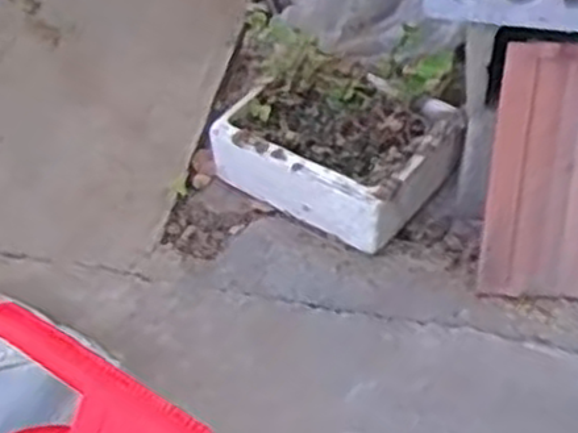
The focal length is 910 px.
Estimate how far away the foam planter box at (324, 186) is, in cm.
135.9
